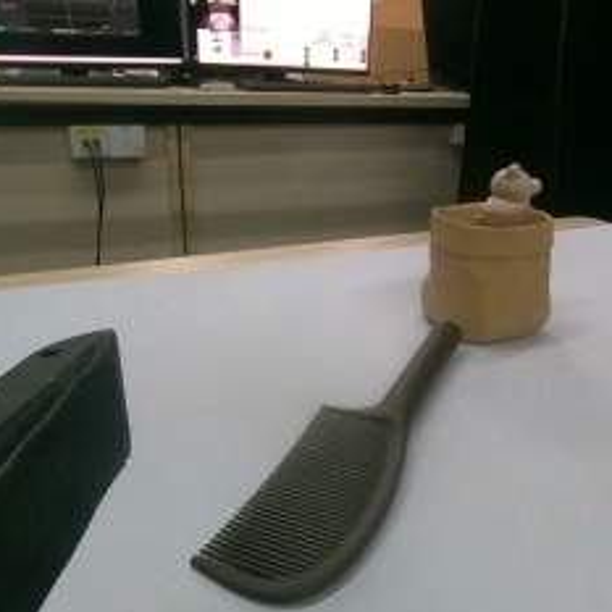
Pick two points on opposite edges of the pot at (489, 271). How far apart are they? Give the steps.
Actual size ≈ 7.4 cm
Edge pixels: (433, 250), (551, 255)
Size in the image = √((551 − 433)² + (255 − 250)²) = 118 px
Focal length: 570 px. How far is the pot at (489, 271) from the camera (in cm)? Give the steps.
Depth = focal length × actual size / size in the image = 570 × 7.4 / 118 = 35.7 cm
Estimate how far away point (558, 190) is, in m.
1.44
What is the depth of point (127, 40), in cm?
161.5
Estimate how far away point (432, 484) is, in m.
0.24
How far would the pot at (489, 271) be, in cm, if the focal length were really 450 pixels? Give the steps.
Depth = focal length × actual size / size in the image = 450 × 7.4 / 118 = 28.2 cm
